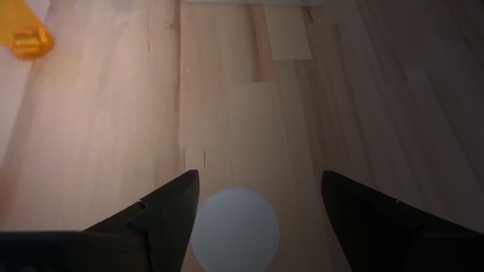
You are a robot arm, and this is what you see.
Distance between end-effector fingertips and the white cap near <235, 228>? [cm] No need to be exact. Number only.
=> 3
